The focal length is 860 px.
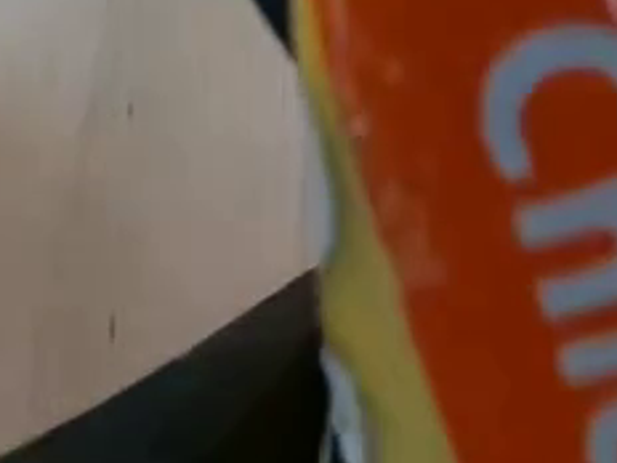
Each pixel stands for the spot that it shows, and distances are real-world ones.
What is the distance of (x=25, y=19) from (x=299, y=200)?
79 millimetres

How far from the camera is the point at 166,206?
0.184m

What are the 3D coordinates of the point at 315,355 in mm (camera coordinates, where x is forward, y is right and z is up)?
(80, 1, -11)

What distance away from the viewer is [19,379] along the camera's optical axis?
0.582 ft

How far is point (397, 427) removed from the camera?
67mm

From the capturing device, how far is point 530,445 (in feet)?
0.205

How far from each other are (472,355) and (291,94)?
13.3 cm

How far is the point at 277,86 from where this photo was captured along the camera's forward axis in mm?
188

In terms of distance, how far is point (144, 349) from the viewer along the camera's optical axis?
0.572ft

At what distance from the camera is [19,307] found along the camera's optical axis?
18.3 centimetres

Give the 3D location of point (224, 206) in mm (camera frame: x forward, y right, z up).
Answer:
(181, -16, 5)

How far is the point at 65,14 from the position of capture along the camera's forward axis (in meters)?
0.205

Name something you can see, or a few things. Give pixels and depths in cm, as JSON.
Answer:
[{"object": "crinkly orange-and-yellow plastic noodle packet", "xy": [543, 200], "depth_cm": 5.6}]
